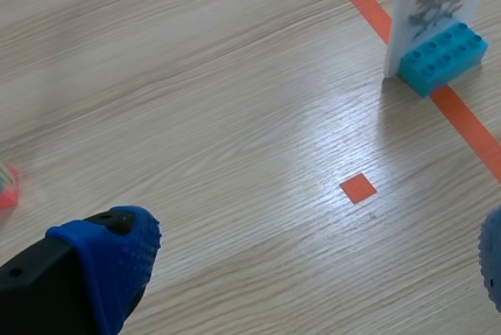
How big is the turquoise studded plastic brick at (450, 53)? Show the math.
Real size ≈ 6.7 cm
Endpoints: (407, 81), (479, 35)
Size in pixels = √((479 − 407)² + (81 − 35)²) = 85 px
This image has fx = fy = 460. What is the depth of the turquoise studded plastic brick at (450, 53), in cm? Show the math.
Depth = focal length × real size / size in pixels = 460 × 6.7 / 85 = 36.3 cm
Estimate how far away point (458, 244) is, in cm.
31.1
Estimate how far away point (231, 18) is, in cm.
42.1
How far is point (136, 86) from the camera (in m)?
0.40
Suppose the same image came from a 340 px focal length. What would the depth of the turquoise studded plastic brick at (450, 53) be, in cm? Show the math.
Depth = focal length × real size / size in pixels = 340 × 6.7 / 85 = 26.8 cm
